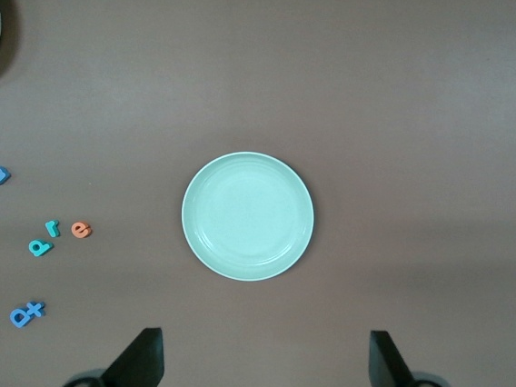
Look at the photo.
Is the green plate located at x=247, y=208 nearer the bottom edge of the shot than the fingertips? No
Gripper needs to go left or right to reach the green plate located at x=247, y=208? left
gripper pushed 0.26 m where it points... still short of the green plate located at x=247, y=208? Yes
